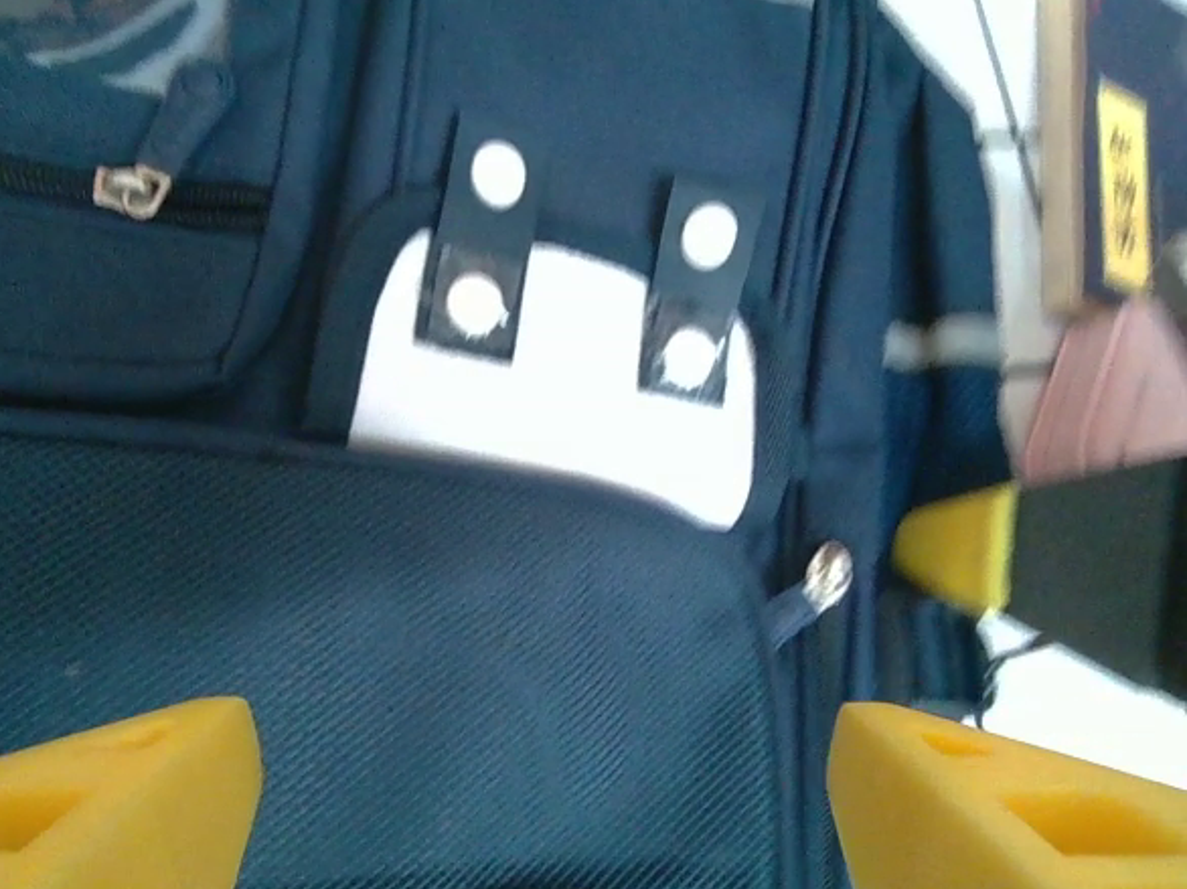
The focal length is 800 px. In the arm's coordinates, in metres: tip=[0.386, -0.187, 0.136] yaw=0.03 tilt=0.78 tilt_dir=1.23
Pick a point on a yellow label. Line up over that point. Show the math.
Yellow label: at (1121, 112)
Spot straight below the gripper: (429, 706)
Error right in the picture ≈ 0.304 m
Error up in the picture ≈ 0.236 m
Picture right, in the arm's axes = (cos(yaw), sin(yaw)) = (cos(0.03), sin(0.03)) = (1.000, 0.030)
Picture up, in the arm's axes = (-sin(yaw), cos(yaw)) = (-0.030, 1.000)
Move = error right × picture right + error up × picture up = 0.304 × (1.000, 0.030) + 0.236 × (-0.030, 1.000) = (0.297, 0.245) m
New position = tip + move = (0.386, -0.187) + (0.297, 0.245) = (0.683, 0.058) m
Distance to move = √(0.297² + 0.245²) = 0.385 m
Lined up already (within 0.02 m)? 0.385 ≥ 0.02, so no
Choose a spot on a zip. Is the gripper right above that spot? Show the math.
Zip: at (144, 189)
Spot straight below the gripper: (429, 706)
Error right in the picture ≈ -0.062 m
Error up in the picture ≈ 0.105 m
Picture right, in the arm's axes = (cos(yaw), sin(yaw)) = (cos(0.03), sin(0.03)) = (1.000, 0.030)
Picture up, in the arm's axes = (-sin(yaw), cos(yaw)) = (-0.030, 1.000)
Move = error right × picture right + error up × picture up = -0.062 × (1.000, 0.030) + 0.105 × (-0.030, 1.000) = (-0.065, 0.103) m
New position = tip + move = (0.386, -0.187) + (-0.065, 0.103) = (0.321, -0.084) m
Distance to move = √((-0.065)² + 0.103²) = 0.122 m
Lined up (within 0.02 m)? 0.122 ≥ 0.02, so no
